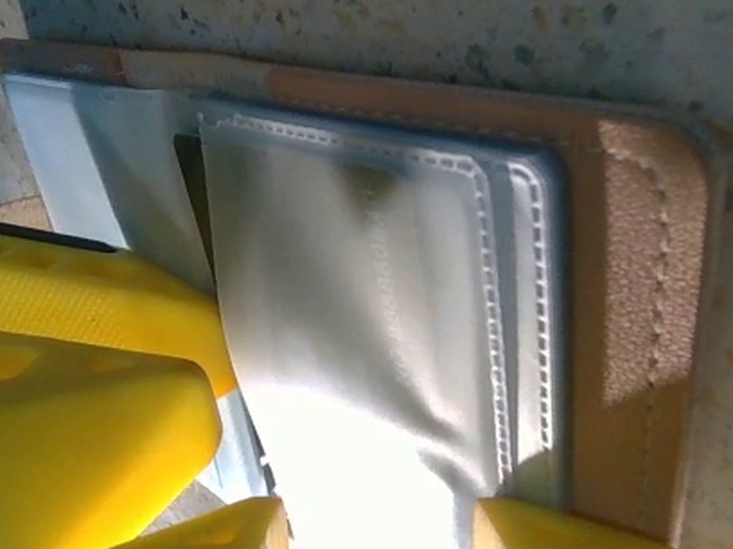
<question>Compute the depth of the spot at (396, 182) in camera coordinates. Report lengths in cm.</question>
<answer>I'd estimate 7.9 cm.</answer>
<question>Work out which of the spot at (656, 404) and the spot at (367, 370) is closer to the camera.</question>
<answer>The spot at (656, 404).</answer>
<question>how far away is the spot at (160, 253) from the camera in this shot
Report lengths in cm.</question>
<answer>The depth is 13.4 cm.</answer>
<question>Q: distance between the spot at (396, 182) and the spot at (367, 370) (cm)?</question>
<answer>Best guess: 3.0 cm.</answer>
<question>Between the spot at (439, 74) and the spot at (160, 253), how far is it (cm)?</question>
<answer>They're about 7.5 cm apart.</answer>
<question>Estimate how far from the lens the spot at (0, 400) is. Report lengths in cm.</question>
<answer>The spot at (0, 400) sits about 8.3 cm away.</answer>
